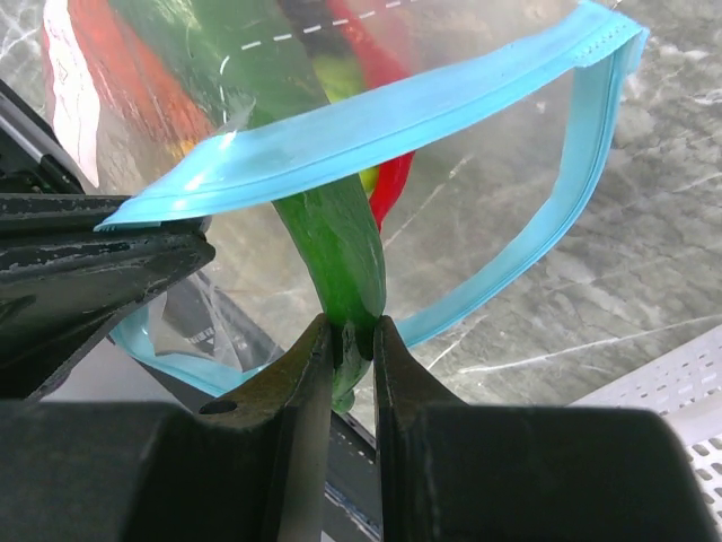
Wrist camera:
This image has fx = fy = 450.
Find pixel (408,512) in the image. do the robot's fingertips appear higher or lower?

Higher

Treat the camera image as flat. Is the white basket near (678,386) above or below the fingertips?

Below

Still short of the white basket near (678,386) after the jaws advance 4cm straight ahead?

Nope

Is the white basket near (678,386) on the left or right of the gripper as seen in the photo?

right

